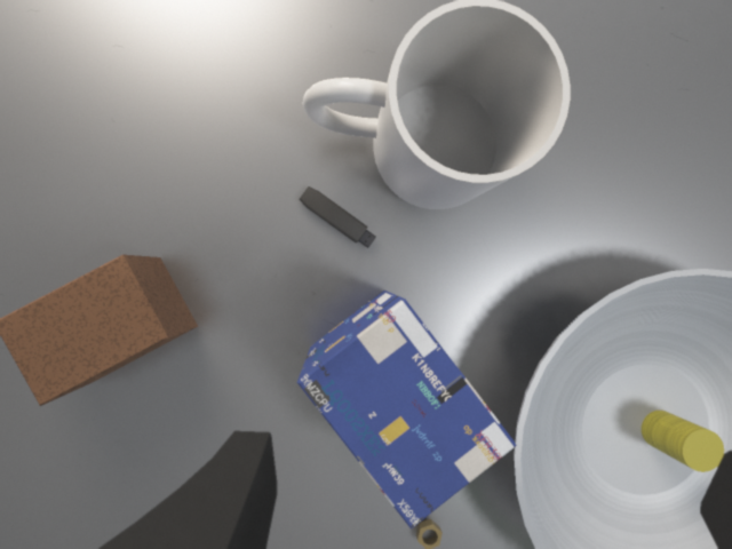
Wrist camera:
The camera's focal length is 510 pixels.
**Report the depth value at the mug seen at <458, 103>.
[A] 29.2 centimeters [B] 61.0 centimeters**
[A]

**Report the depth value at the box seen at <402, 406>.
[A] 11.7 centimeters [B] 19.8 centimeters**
[B]

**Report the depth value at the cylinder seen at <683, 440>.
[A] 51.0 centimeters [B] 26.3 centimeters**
[B]

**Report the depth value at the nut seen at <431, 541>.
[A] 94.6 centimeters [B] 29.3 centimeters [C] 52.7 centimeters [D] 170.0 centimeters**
[B]

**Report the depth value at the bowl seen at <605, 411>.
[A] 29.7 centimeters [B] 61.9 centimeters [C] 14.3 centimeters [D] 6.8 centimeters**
[A]

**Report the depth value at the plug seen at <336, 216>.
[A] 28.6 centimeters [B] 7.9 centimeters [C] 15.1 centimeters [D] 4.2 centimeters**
[A]

